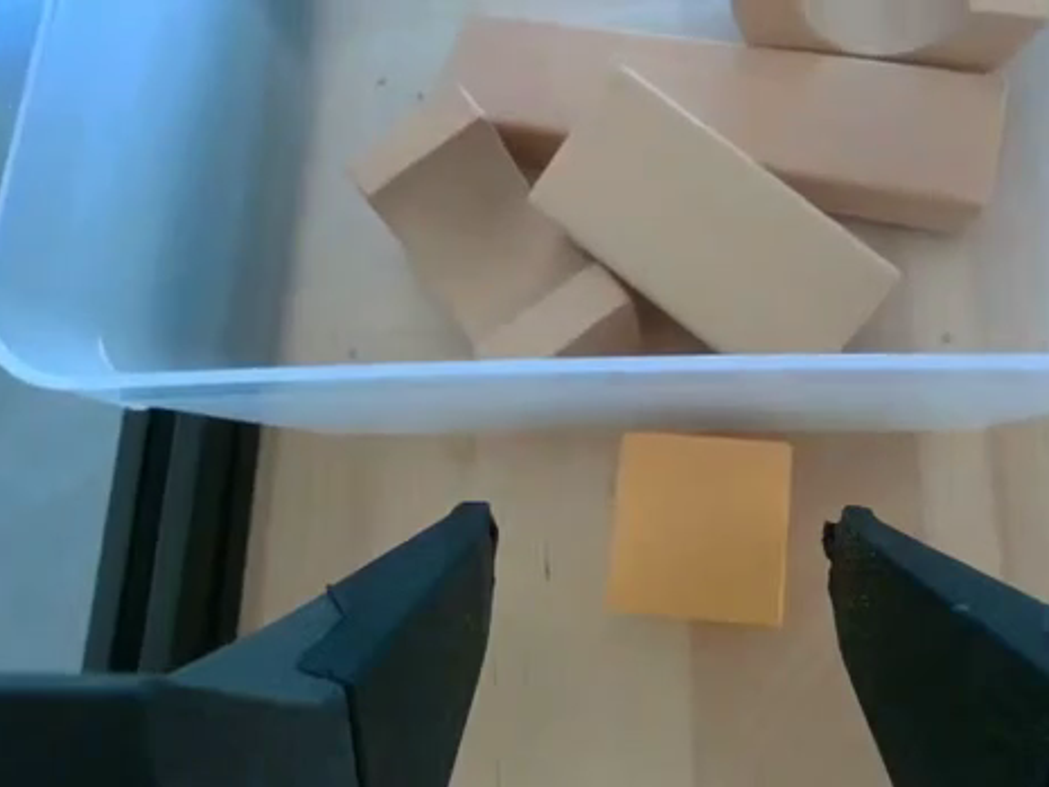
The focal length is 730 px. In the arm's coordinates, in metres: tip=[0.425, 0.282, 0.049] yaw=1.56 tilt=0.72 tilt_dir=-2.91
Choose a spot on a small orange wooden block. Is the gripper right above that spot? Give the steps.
Small orange wooden block: at (702, 526)
Spot straight below the gripper: (674, 557)
Error right in the picture ≈ 0.005 m
Error up in the picture ≈ 0.005 m
Picture right, in the arm's axes = (cos(yaw), sin(yaw)) = (cos(1.56), sin(1.56)) = (0.011, 1.000)
Picture up, in the arm's axes = (-sin(yaw), cos(yaw)) = (-1.000, 0.011)
Move = error right × picture right + error up × picture up = 0.005 × (0.011, 1.000) + 0.005 × (-1.000, 0.011) = (-0.005, 0.005) m
New position = tip + move = (0.425, 0.282) + (-0.005, 0.005) = (0.420, 0.287) m
Distance to move = √((-0.005)² + 0.005²) = 0.007 m
Lined up (within 0.02 m)? 0.007 < 0.02, so yes
